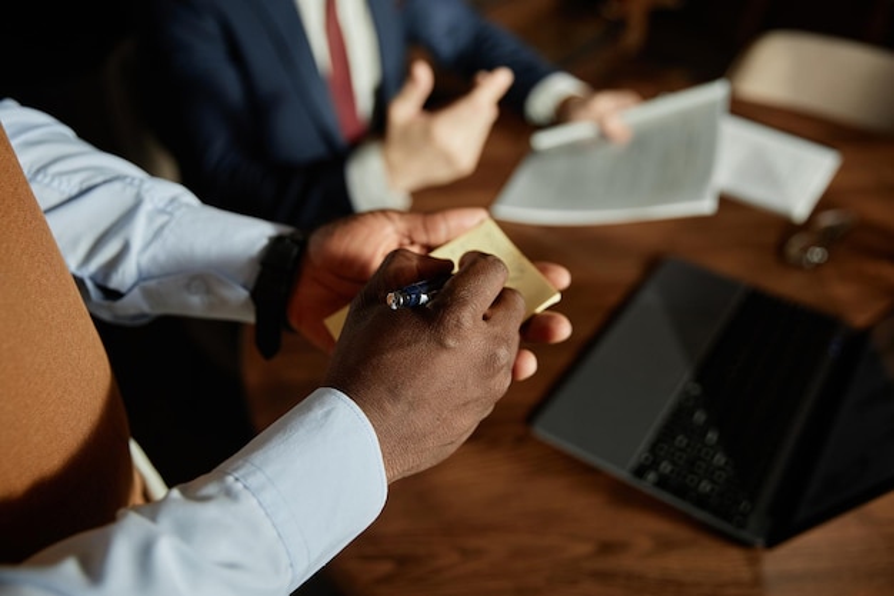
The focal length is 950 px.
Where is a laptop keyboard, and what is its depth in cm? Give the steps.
Location: (739, 408)
Edges: (684, 499), (799, 308)
Apparent span = √((799 − 684)² + (499 − 308)²) = 223 px
True span ≈ 23.0 cm
Depth = focal length × true span ÷ apparent span = 950 × 23.0 ÷ 223 = 98.0 cm
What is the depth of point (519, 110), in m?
1.411
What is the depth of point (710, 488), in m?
0.919
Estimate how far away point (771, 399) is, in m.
0.988
